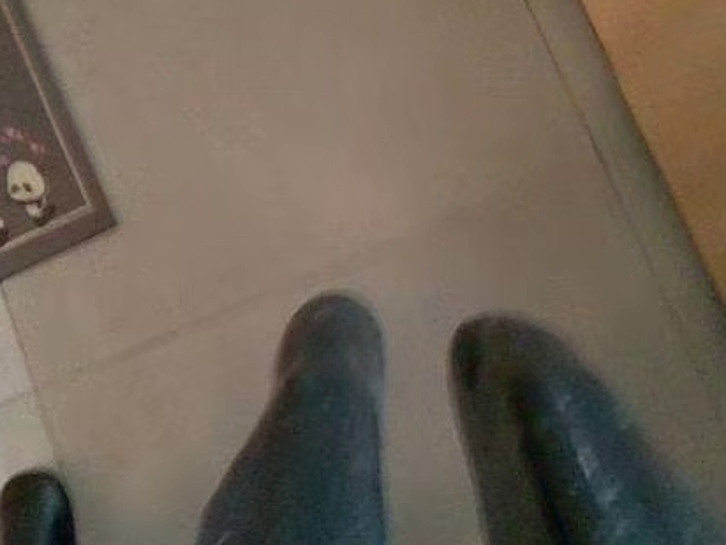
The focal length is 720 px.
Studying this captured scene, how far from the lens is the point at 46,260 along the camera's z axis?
0.651 meters

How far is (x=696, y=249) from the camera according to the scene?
2.167 ft

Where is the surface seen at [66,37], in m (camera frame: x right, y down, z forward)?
(-0.290, -0.229, 0.684)

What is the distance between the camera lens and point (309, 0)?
698 mm

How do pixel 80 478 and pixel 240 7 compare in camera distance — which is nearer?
pixel 80 478

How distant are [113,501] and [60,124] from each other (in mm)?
358

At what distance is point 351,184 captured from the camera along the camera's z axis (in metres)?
0.671

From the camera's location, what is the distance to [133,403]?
63.4cm

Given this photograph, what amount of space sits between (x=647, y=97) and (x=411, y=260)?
23.9cm

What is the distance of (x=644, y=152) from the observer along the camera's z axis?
67.9 cm

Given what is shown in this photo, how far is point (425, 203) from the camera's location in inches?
26.41

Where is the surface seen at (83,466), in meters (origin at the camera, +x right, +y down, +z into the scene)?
(-0.254, 0.176, 0.625)

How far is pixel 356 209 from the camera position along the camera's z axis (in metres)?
0.667

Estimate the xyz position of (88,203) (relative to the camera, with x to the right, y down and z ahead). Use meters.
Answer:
(-0.259, -0.065, 0.659)

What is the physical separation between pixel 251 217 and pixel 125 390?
0.196m

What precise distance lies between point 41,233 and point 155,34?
222mm

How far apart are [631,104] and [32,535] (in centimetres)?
63.3

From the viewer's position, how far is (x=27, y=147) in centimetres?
66.6

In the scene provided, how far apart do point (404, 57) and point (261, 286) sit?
0.259 metres
